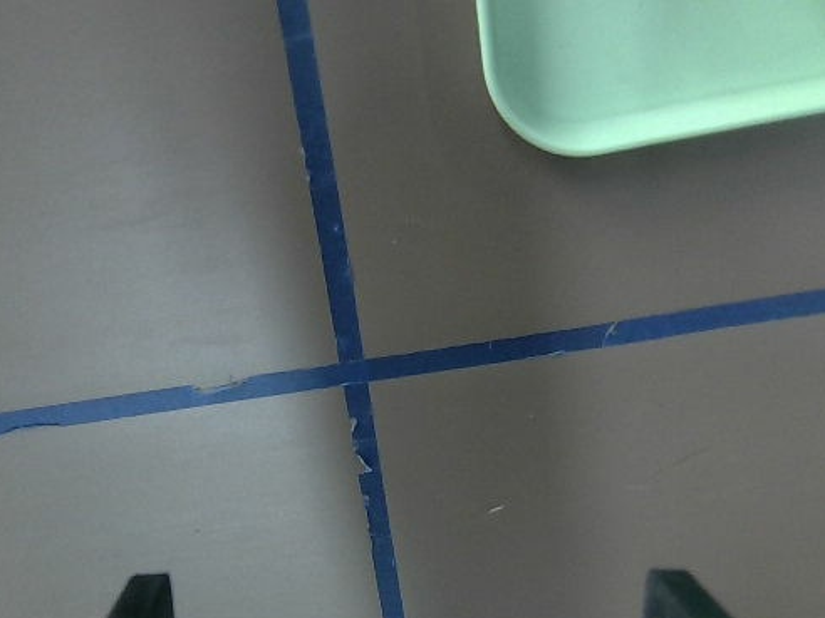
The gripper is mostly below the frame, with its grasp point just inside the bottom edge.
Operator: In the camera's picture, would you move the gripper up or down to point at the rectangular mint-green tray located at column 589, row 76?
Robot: Up
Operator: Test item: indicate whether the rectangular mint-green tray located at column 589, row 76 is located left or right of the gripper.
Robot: Right
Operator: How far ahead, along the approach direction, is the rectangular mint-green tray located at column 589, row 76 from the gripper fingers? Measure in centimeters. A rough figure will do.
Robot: Approx. 13 centimeters
